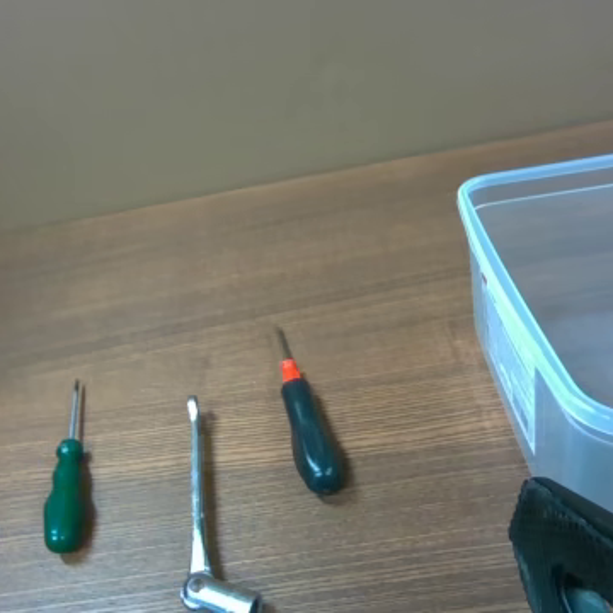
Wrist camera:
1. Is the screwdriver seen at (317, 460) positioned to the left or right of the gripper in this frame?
Pretty sure it's right.
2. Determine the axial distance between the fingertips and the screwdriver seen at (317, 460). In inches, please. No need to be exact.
Around 6 in to go.
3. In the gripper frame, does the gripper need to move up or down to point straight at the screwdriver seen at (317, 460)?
Move down.
